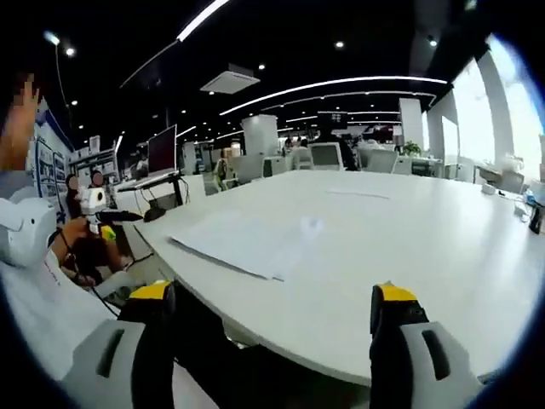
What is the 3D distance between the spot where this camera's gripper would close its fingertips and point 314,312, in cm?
8.0

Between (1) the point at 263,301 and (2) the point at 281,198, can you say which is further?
(2) the point at 281,198

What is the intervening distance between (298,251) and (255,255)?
0.237 ft

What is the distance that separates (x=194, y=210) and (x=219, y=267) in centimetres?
40.7

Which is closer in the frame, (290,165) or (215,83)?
(215,83)

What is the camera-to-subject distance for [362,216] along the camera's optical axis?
40.3 cm

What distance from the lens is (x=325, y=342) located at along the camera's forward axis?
0.128 meters

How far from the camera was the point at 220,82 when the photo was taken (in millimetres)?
2763

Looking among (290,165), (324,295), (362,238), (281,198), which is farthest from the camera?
(290,165)

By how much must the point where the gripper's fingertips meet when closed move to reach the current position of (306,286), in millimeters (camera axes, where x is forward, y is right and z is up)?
(84, 31, -46)

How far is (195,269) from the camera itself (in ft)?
0.873

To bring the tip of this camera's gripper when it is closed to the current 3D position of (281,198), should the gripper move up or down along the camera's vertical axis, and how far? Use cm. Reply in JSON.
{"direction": "up", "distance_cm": 8.9}

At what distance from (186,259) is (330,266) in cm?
25.4

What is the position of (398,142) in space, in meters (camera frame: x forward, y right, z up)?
(4.377, 3.940, 2.035)

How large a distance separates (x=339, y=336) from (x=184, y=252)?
312 mm

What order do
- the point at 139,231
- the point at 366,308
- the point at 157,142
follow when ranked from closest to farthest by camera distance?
the point at 366,308 → the point at 139,231 → the point at 157,142

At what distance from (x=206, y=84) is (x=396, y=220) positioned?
3.770 meters

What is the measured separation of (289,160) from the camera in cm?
391.5

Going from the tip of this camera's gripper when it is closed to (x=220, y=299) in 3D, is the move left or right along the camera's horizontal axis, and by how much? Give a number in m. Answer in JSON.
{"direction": "left", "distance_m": 0.078}

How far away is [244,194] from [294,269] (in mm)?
556

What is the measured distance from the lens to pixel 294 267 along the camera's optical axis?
0.253 metres

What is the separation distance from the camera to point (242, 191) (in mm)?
850

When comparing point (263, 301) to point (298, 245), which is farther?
point (298, 245)

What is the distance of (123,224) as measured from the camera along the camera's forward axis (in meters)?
1.427

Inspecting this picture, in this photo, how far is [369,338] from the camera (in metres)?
0.118

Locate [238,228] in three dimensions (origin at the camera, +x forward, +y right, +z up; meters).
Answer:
(0.415, -0.082, -0.050)

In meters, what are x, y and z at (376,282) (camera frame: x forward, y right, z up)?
(0.190, 0.135, -0.098)
